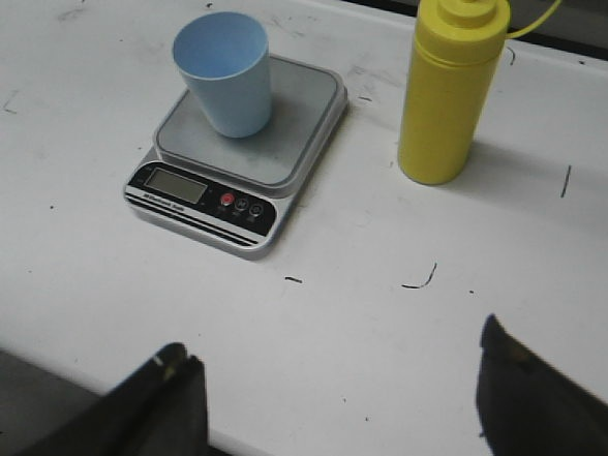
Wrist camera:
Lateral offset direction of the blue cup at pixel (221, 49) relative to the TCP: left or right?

left

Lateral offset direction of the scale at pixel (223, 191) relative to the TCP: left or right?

left

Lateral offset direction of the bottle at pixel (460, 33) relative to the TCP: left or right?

right

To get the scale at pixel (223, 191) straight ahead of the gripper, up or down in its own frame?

down

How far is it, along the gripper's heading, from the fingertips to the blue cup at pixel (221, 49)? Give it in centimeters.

36.3

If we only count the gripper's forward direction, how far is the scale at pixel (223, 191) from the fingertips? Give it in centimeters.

33.9

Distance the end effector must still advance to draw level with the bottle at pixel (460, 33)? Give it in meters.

0.257

